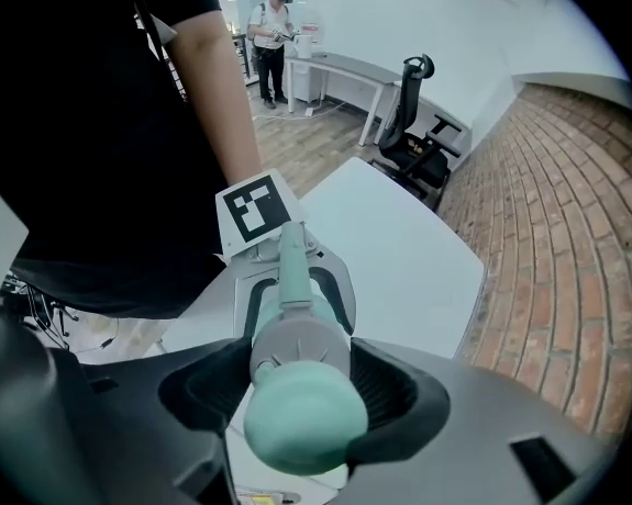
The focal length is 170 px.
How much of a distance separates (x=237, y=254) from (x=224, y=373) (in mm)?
126

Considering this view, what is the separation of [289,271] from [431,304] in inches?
17.04

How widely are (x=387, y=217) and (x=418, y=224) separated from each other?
0.105 metres

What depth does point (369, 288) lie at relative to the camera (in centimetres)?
37.9

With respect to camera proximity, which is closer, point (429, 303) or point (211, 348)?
point (211, 348)

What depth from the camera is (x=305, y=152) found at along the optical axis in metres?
1.630

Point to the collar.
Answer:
(299, 352)

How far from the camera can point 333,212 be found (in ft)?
1.451

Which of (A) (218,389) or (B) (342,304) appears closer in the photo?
(A) (218,389)

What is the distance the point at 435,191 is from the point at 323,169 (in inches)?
48.32

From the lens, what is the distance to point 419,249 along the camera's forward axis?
1.414 feet

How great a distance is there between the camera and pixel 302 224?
166 millimetres

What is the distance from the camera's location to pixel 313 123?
6.109 ft

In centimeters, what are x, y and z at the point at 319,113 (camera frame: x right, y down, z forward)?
(8.1, -196.6, 197.5)

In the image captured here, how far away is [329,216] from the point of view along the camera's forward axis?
1.430ft

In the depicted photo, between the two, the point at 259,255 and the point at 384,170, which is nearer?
the point at 259,255

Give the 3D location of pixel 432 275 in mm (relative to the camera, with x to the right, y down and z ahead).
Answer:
(322, 59, 409)

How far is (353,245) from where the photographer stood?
0.413m
